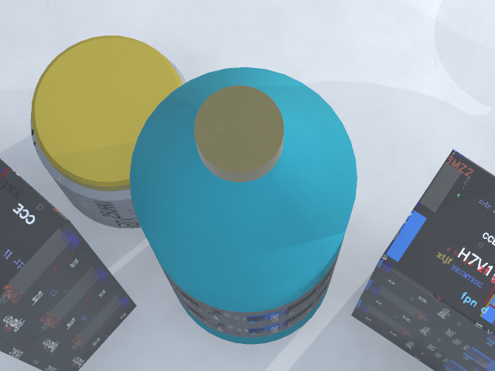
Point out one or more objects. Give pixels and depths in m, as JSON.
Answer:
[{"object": "bottle", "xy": [245, 199], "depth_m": 0.505}]

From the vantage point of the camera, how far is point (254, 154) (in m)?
0.48

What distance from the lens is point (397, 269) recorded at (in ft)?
1.89

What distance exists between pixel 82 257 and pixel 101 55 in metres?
0.15

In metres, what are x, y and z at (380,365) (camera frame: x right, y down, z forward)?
(0.071, 0.096, 0.772)

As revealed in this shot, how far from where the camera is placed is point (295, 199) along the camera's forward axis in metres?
0.52

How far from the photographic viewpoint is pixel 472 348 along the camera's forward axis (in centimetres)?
63.0

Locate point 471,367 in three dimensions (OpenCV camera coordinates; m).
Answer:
(0.106, 0.086, 0.680)

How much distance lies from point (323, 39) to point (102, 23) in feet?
0.41

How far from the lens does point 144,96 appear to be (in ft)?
2.27

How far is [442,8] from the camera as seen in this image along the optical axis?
0.81 m

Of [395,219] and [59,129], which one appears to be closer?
[59,129]

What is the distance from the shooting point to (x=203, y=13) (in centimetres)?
81.2

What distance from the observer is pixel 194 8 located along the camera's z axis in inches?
32.01

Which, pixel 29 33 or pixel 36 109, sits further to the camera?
pixel 29 33

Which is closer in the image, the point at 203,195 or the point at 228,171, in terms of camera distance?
the point at 228,171

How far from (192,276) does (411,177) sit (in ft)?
0.89
